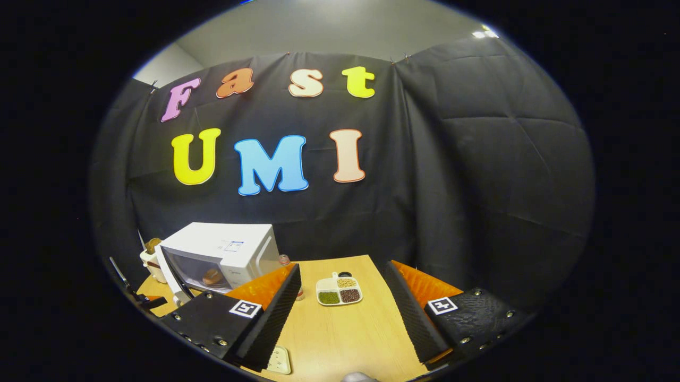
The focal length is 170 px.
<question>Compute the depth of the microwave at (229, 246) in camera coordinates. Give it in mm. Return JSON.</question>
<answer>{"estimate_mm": 401}</answer>
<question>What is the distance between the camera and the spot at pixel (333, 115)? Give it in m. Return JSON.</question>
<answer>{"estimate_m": 0.765}</answer>
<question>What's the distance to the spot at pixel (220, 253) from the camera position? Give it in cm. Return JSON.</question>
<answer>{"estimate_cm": 35.9}</answer>
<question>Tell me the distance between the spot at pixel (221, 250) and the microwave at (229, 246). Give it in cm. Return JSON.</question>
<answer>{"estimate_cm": 3.1}</answer>
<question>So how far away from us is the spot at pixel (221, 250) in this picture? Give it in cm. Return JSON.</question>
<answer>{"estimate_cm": 37.4}</answer>
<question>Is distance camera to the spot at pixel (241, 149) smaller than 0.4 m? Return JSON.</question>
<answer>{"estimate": false}</answer>
